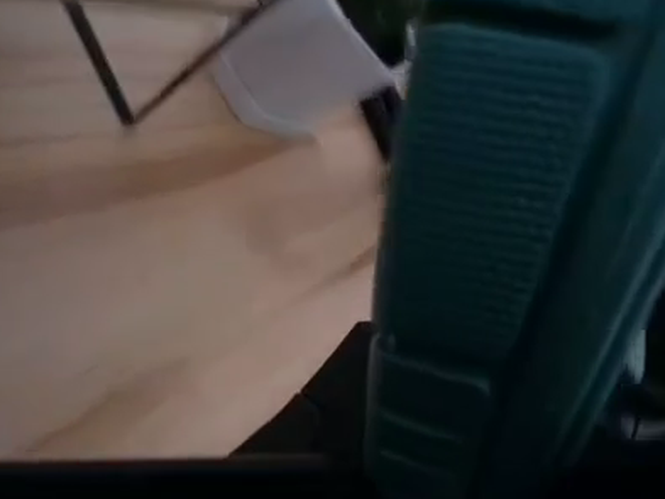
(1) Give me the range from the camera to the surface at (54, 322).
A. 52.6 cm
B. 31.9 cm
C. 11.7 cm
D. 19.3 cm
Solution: B.
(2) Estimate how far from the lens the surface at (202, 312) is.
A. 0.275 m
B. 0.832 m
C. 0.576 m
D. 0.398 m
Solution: D.
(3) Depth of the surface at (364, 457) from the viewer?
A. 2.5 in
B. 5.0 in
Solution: A.
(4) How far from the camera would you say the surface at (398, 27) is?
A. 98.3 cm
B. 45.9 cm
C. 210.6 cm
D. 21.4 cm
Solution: B.
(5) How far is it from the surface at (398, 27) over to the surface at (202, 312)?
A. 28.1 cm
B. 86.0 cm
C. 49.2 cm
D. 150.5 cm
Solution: A.
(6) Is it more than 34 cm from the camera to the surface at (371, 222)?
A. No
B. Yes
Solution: B.
